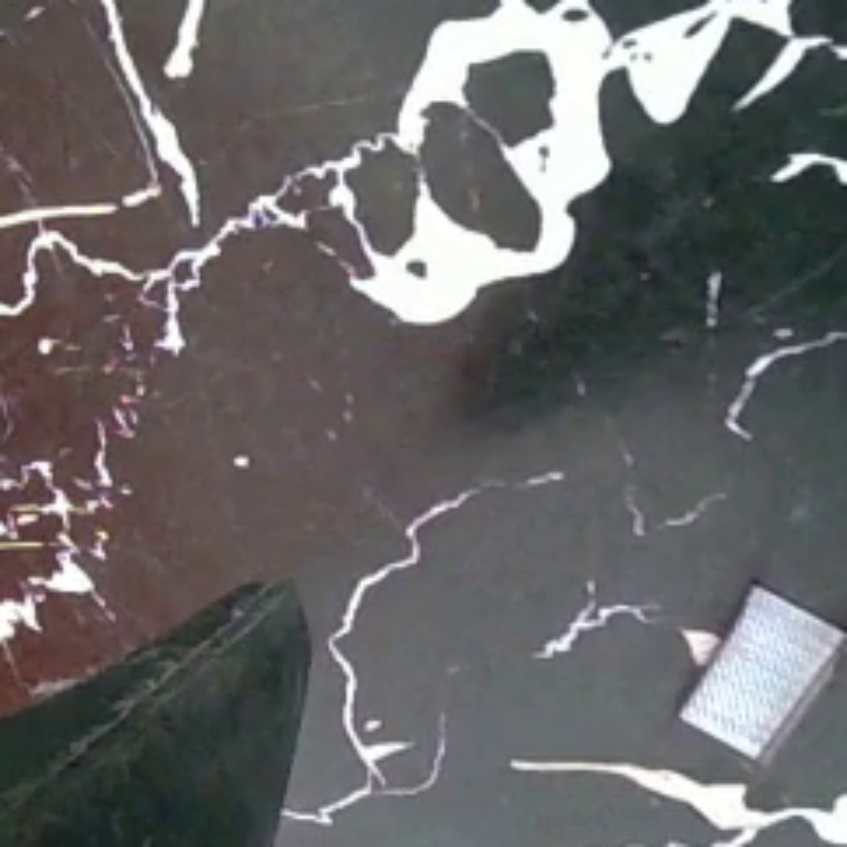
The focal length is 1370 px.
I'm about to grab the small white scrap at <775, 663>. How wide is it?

~0.013 m

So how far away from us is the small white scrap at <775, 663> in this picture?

~0.165 m

